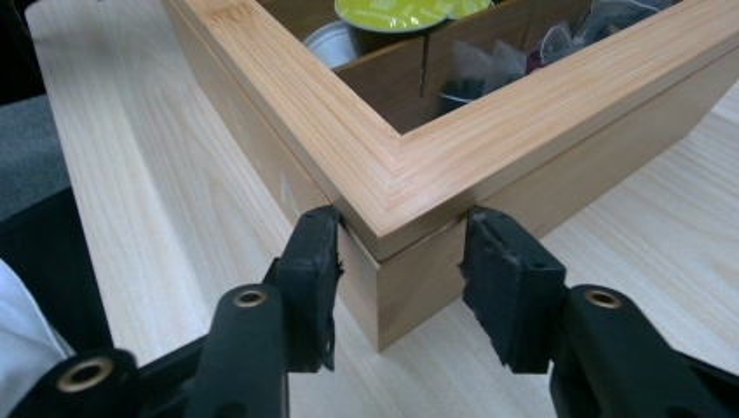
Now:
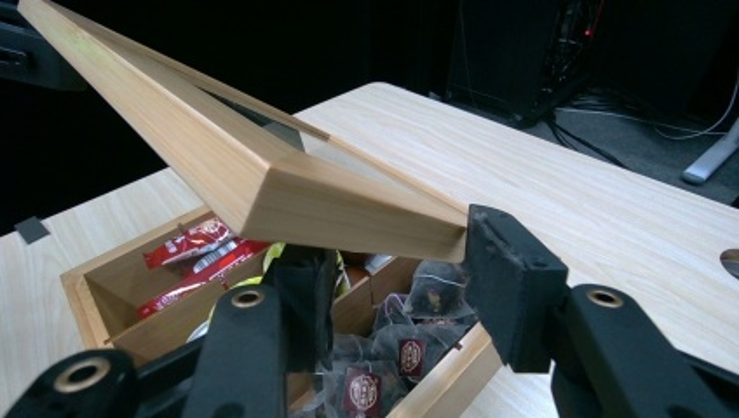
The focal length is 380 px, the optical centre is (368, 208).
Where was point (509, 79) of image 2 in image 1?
out of view
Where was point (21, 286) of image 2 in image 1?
[96, 33]
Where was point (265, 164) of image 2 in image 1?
moved
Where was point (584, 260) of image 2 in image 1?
out of view
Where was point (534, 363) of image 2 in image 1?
on the gripper
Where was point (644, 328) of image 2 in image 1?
on the gripper
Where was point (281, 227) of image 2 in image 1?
moved
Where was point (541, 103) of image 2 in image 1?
out of view
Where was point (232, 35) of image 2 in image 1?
out of view
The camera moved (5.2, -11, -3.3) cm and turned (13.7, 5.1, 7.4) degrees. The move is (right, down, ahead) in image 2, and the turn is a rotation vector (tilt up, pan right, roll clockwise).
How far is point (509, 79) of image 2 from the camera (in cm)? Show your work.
Same point in image 1: out of view, so can't triangulate
Depth by eye ≈ 161.7 cm
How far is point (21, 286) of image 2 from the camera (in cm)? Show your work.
Same point in image 1: (96, 33)
Lens distortion: small
Without the rotation = (96, 33) rotated by (-13.7, -5.1, -7.4) degrees = (48, 163)
Disparity in y = 163 - 286 = -123 px
Pixels from centre = 163 - 208 = -45 px
Depth = (focal length * move down - pixels from centre * move ahead) / disparity = (380 * (-11) - (-45) * (-3.3)) / (-123) = (-4180 - 148.5) / (-123) = -4328.5 / (-123) = 35.2 cm
